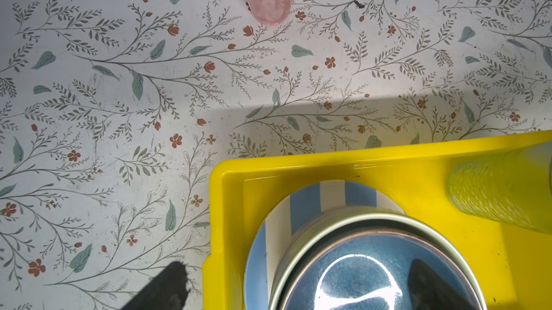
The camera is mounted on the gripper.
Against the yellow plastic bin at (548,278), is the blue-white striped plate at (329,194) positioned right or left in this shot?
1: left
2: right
1
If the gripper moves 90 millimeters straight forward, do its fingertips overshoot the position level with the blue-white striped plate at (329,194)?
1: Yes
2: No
2
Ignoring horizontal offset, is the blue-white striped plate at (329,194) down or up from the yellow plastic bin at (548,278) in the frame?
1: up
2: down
1
